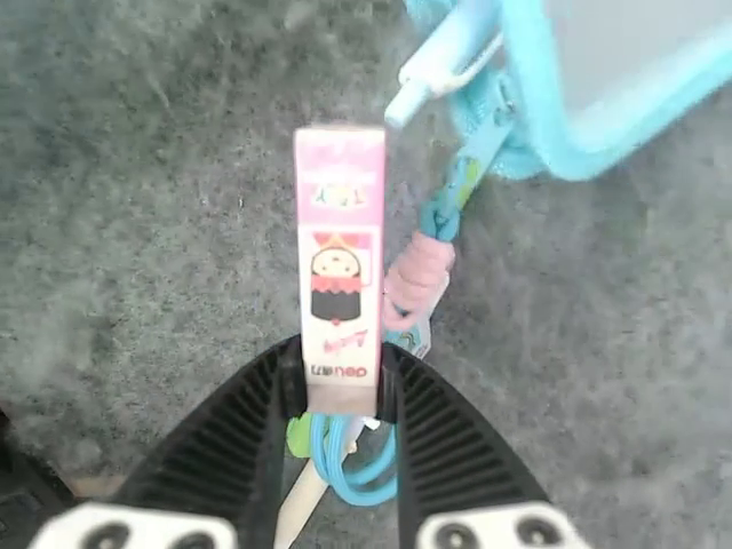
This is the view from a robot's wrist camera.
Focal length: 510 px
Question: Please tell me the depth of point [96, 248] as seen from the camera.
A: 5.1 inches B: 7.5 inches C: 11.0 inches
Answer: B

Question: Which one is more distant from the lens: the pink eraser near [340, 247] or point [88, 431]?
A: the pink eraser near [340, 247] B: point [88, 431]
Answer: B

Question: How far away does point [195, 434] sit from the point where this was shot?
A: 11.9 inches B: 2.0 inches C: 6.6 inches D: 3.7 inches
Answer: D

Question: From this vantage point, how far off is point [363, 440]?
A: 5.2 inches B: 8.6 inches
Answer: B

